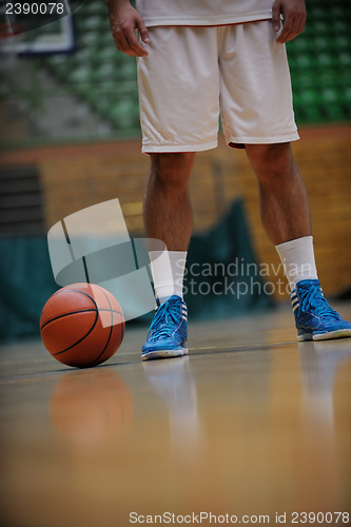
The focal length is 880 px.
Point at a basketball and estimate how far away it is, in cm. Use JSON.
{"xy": [82, 325], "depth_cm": 239.6}
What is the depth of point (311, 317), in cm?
254.5
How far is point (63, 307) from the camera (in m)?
2.428
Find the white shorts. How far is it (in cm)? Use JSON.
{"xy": [212, 88], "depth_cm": 260.0}
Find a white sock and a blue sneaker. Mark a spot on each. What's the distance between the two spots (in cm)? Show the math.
White sock: at (298, 260), depth ~ 269.3 cm
Blue sneaker: at (168, 331), depth ~ 251.9 cm
Offset across the image ~ 44.7 cm
Depth offset = 269.3 - 251.9 = 17.4 cm
Straight-line distance = sqrt(offset across the image**2 + depth offset**2) = sqrt(44.7**2 + 17.4**2) = 48.0 cm
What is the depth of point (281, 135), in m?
2.638
